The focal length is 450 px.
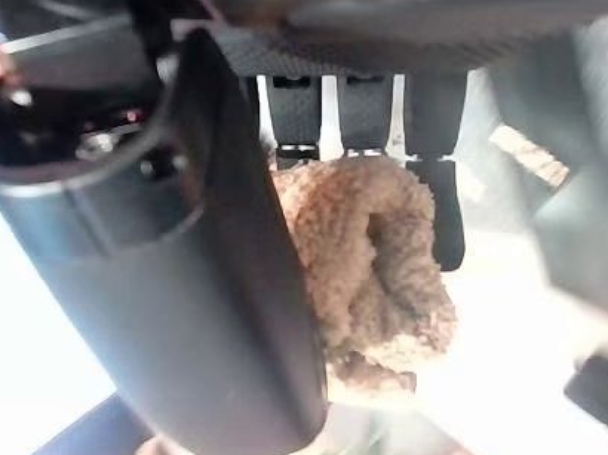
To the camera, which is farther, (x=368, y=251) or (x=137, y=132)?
(x=368, y=251)

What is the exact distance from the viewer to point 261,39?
0.256ft

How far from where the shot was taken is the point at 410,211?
118 millimetres

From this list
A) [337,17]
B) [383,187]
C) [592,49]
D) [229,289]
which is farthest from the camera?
[592,49]

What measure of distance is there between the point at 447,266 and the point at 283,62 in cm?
8.2

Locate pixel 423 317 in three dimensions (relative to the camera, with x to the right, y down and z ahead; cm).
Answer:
(3.1, 2.3, 11.7)

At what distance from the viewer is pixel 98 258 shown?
0.07 metres

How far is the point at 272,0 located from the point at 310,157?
0.293 ft

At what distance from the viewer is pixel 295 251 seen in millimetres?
100

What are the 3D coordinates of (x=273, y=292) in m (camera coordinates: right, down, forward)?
(-0.006, 0.013, 0.091)

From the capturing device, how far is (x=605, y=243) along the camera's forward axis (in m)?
0.32

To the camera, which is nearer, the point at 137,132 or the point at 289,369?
the point at 137,132

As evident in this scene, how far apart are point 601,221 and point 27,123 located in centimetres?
35.8

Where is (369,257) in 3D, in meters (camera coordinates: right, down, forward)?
(0.018, 0.008, 0.119)

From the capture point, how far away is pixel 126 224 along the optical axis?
69 millimetres

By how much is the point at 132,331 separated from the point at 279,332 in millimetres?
28

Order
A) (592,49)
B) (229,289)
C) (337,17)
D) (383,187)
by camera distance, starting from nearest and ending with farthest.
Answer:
(337,17) < (229,289) < (383,187) < (592,49)

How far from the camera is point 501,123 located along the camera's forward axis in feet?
1.11

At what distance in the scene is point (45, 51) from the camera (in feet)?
0.19

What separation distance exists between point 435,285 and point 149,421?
0.07m

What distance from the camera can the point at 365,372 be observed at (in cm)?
12.3

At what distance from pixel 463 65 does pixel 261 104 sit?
6.7 centimetres
